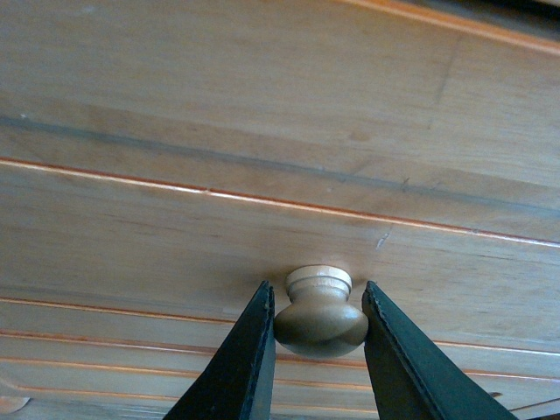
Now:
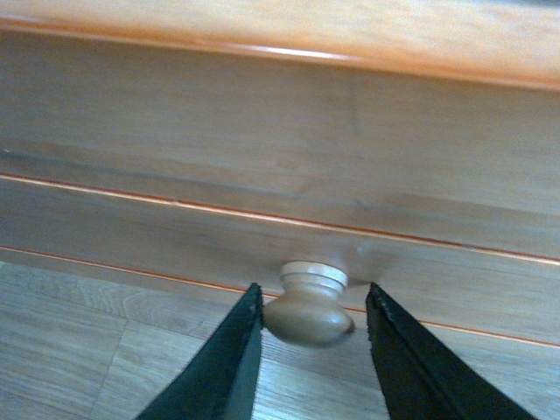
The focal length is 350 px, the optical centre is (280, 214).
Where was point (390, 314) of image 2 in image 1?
on the gripper
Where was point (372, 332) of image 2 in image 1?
on the gripper
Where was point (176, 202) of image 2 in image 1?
moved
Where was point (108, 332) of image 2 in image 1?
out of view
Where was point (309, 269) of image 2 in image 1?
moved
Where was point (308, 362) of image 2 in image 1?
out of view
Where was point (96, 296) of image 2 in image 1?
out of view
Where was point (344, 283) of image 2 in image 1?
moved
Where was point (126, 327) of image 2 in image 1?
out of view
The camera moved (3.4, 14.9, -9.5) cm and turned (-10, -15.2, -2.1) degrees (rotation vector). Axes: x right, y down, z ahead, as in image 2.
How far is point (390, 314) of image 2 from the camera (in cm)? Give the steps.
Same point in image 1: it moves with the camera, so can't triangulate
Estimated depth: about 8.0 cm
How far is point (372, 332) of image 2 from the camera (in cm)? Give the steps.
Same point in image 1: it moves with the camera, so can't triangulate
Estimated depth: about 8.9 cm
